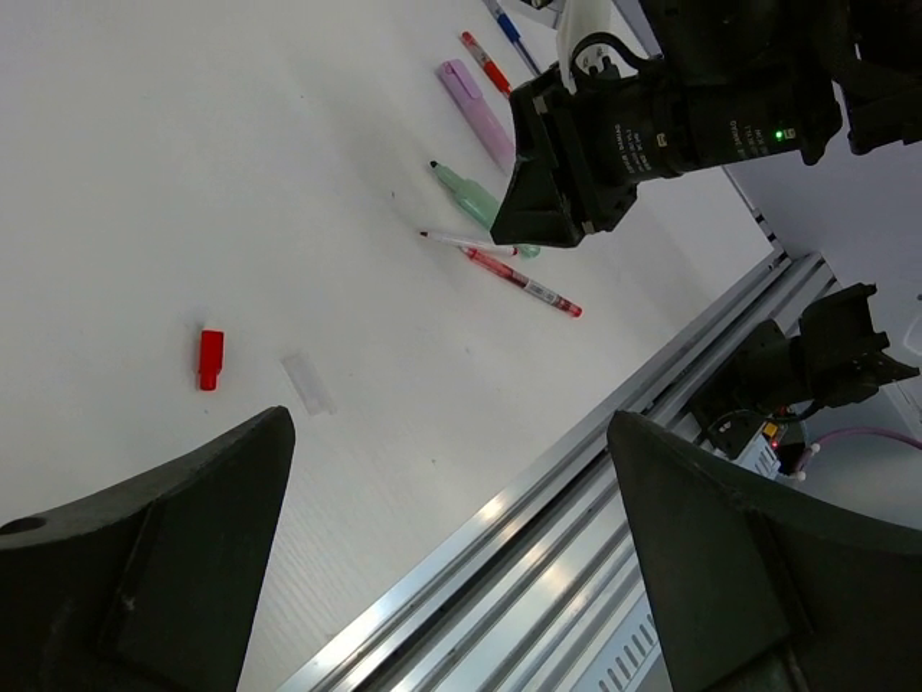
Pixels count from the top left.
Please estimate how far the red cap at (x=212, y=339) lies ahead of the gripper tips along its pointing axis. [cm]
13.1 cm

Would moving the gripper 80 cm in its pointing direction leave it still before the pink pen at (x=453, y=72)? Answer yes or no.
no

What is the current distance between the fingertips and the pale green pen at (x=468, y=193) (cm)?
34.7 cm

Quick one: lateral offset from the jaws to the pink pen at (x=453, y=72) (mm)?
10 mm left

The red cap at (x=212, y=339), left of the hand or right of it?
left

